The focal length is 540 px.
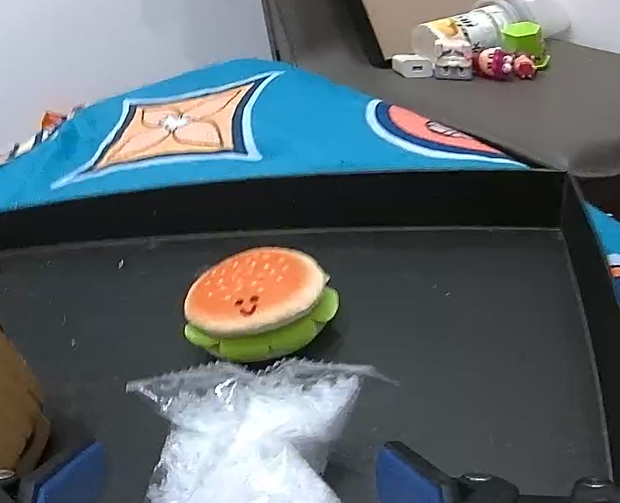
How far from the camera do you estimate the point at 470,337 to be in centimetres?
21.7

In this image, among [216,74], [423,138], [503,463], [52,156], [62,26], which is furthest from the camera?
[62,26]

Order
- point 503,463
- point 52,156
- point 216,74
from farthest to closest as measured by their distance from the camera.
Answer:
point 216,74 → point 52,156 → point 503,463

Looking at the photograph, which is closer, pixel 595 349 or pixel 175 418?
pixel 175 418

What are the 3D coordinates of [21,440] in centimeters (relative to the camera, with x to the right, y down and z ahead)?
(-10.8, 7.0, 17.2)

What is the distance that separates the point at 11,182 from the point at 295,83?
29.0 centimetres

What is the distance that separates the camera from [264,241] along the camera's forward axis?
0.957ft

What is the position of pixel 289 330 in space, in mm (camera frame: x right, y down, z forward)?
(-8, 31, 209)

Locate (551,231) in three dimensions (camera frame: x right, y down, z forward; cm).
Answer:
(12.7, -1.4, 26.3)

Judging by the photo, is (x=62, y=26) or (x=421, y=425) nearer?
(x=421, y=425)

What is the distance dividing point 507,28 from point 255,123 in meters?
0.399

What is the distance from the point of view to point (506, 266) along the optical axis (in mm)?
247

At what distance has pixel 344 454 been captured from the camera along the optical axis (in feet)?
0.595

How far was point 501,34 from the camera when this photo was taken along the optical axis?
0.634 metres

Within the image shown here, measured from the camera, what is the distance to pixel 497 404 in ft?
0.620

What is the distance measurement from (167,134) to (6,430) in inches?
14.01

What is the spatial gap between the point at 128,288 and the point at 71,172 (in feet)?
0.761

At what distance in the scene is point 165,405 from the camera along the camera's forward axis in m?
0.172

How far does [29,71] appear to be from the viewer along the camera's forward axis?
1368 mm

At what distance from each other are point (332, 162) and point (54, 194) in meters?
0.240

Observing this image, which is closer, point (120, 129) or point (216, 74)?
point (120, 129)

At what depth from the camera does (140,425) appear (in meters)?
0.203

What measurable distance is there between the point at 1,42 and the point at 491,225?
1530 mm
